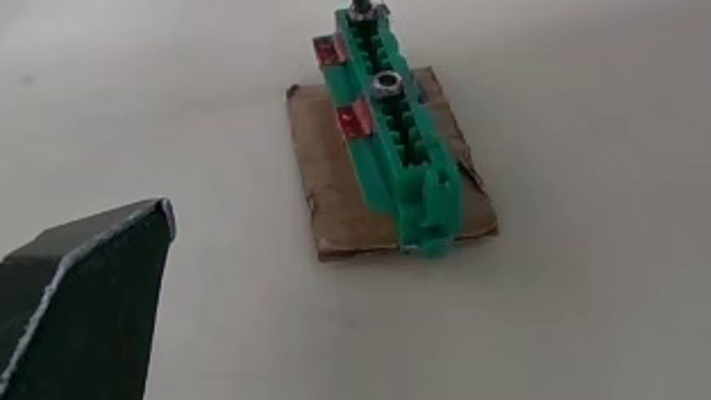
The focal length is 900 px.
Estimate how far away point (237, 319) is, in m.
0.13
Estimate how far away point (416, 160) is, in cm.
13.5
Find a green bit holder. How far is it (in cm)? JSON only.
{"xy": [405, 169], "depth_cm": 13.2}
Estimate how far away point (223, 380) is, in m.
0.12
